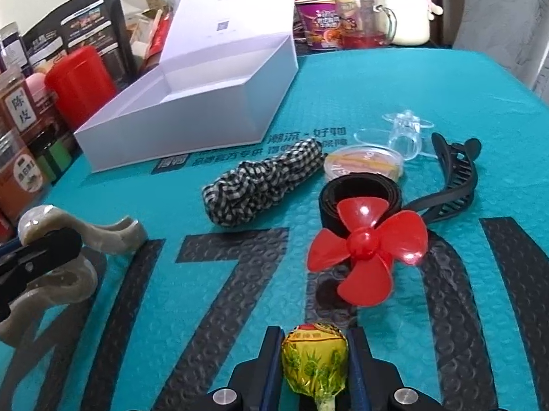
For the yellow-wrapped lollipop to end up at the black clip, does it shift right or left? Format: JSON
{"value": "right"}
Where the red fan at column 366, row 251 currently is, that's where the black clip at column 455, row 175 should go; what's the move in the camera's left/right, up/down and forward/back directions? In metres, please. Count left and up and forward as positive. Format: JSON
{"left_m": 0.064, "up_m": -0.047, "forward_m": -0.043}
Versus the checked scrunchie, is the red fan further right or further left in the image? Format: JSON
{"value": "right"}
